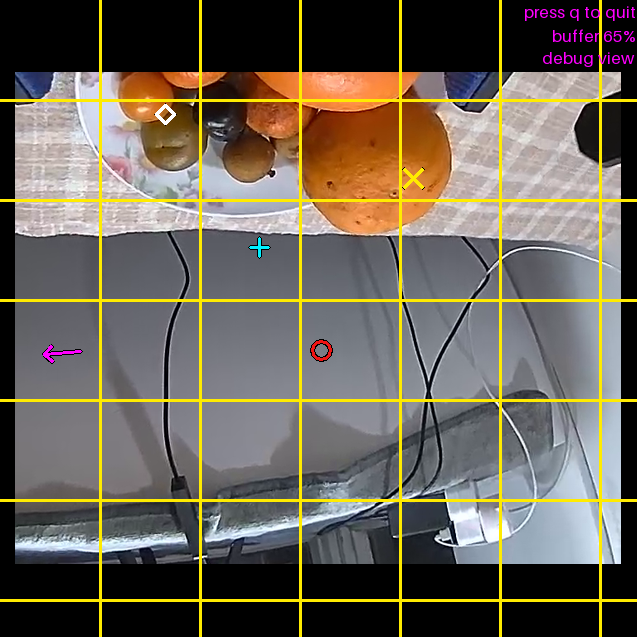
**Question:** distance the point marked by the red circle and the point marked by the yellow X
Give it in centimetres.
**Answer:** 31.8 centimetres

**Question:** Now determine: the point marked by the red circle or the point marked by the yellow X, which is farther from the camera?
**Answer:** The point marked by the red circle

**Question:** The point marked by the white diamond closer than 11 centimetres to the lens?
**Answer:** No

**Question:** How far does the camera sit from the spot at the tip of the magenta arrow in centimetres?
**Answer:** 40.3 centimetres

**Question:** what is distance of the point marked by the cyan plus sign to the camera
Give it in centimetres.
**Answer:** 55.0 centimetres

